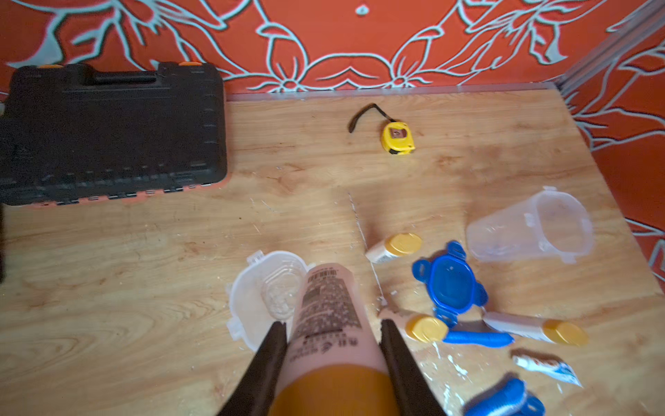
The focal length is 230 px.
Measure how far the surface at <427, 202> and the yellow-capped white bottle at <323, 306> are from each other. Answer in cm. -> Around 37.0 centimetres.
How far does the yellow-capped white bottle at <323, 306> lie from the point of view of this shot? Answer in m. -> Around 0.096 metres.
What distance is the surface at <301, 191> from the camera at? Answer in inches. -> Around 15.5 inches.
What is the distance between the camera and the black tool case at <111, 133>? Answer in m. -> Around 0.320 metres.
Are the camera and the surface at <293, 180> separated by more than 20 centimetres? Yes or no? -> Yes.
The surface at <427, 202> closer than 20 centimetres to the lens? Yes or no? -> No.
